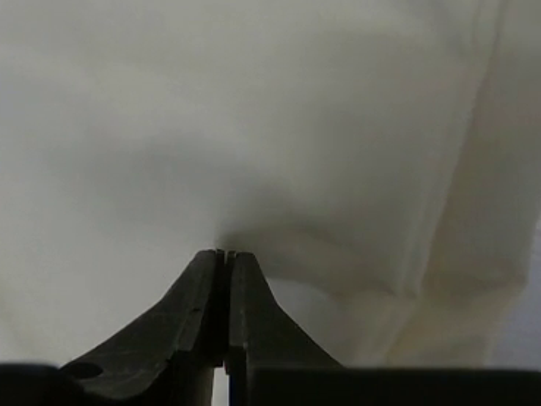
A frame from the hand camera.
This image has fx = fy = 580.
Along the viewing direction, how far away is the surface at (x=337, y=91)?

Measured from the camera, the surface at (x=337, y=91) is 12.5 cm away.

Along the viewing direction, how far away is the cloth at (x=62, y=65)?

Measured from the camera, the cloth at (x=62, y=65) is 13.6 cm away.

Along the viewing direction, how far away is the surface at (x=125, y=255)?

Measured from the camera, the surface at (x=125, y=255) is 15.7 cm away.

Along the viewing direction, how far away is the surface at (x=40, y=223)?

Measured from the camera, the surface at (x=40, y=223) is 15.9 cm away.

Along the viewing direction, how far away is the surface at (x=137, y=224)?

Measured from the camera, the surface at (x=137, y=224) is 15.2 cm away.

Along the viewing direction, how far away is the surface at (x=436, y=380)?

Measured from the camera, the surface at (x=436, y=380) is 3.4 cm away.

